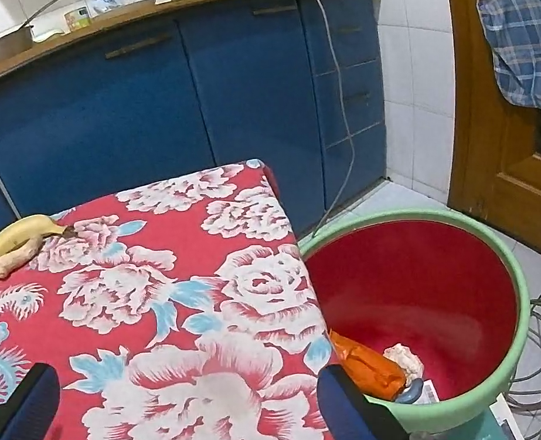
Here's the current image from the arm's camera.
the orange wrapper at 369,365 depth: 41.8 cm.
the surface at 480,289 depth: 34.5 cm.
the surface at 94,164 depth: 67.0 cm.
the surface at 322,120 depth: 108.6 cm.
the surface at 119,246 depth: 38.7 cm.
